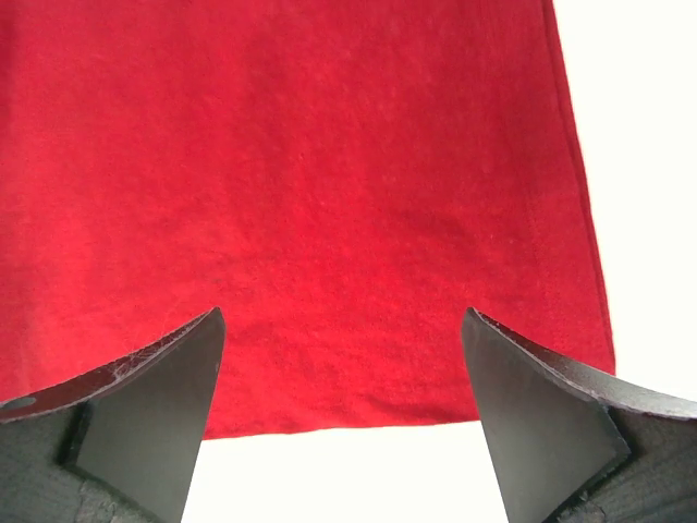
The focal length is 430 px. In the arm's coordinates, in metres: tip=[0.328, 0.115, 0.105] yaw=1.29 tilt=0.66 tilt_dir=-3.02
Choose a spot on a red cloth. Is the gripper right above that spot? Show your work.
Red cloth: pixel (342, 173)
Where the gripper would land: (392, 256)
Offset right in the image ≈ -0.029 m
Offset up in the image ≈ 0.045 m
Image right, in the arm's axes = (cos(yaw), sin(yaw)) = (cos(1.29), sin(1.29)) = (0.277, 0.961)
Image up, in the arm's axes = (-sin(yaw), cos(yaw)) = (-0.961, 0.277)
Move = offset right · image right + offset up · image up = -0.029 · (0.277, 0.961) + 0.045 · (-0.961, 0.277) = (-0.051, -0.015) m
New position = tip + move = (0.328, 0.115) + (-0.051, -0.015) = (0.277, 0.100) m
Distance to move = √((-0.051)² + (-0.015)²) = 0.053 m
Lined up (within 0.02 m)? 0.053 ≥ 0.02, so no
